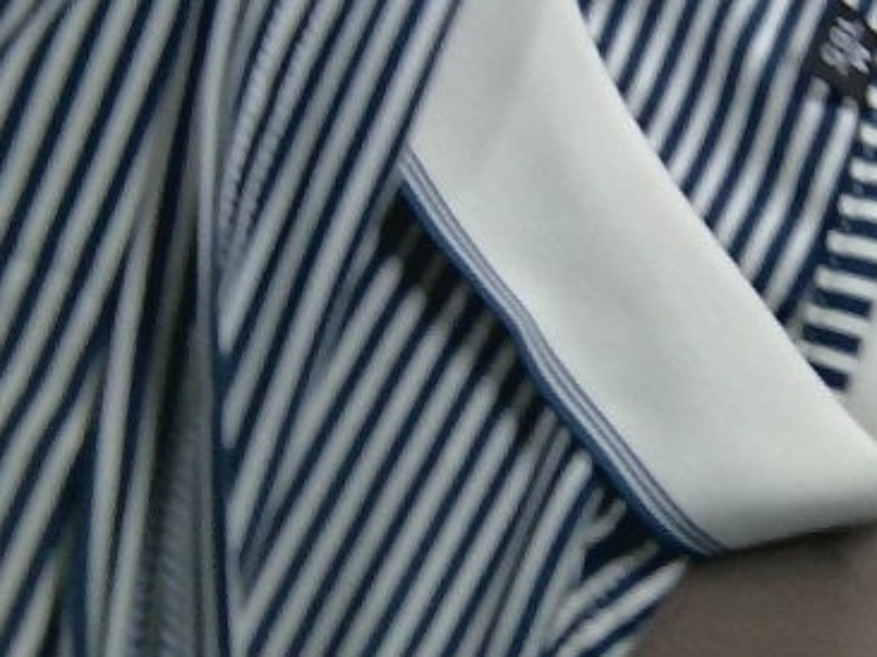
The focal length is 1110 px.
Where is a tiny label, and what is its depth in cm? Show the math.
Pixel: (839, 56)
Endpoints: (815, 36), (872, 60)
Size in pixels = sqrt((872 - 815)^2 + (60 - 36)^2) = 62 px
Actual size ≈ 1.1 cm
Distance = focal length * actual size / size in pixels = 1110 * 1.1 / 62 = 19.7 cm
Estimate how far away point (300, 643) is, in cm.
18.4
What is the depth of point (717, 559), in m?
0.196
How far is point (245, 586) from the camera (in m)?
0.184
